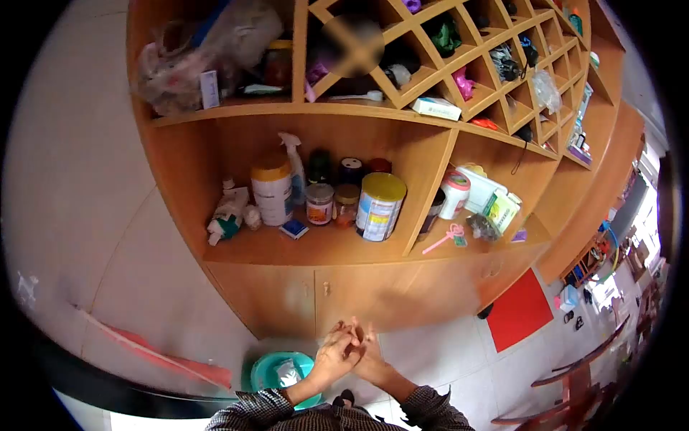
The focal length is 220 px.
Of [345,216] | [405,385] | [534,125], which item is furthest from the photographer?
[345,216]

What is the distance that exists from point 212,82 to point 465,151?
89.5 centimetres

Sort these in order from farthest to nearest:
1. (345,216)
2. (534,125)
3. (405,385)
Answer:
(345,216) → (534,125) → (405,385)

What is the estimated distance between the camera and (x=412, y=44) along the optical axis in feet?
1.100

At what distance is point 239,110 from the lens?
0.338 metres

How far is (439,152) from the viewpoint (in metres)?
0.453

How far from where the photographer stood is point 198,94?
0.296 m

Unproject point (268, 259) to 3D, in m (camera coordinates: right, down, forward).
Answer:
(-0.241, 0.181, 0.734)

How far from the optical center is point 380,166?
758mm

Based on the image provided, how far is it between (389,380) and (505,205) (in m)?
0.745

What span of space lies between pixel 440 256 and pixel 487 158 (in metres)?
0.458

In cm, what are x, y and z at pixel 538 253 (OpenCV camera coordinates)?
(126.8, 29.0, 93.4)

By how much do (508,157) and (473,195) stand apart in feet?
0.754

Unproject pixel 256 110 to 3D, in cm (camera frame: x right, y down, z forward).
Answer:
(-14.0, -16.8, 33.6)

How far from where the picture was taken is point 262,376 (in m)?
0.840

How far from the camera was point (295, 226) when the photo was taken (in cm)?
73.1

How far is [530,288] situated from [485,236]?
241.1 cm

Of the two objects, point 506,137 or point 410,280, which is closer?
point 506,137

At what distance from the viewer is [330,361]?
1.121 ft

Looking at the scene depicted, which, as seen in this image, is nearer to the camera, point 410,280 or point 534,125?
point 534,125

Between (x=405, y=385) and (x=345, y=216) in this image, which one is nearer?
(x=405, y=385)

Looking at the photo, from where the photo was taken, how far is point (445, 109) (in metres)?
0.350

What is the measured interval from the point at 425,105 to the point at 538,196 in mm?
681
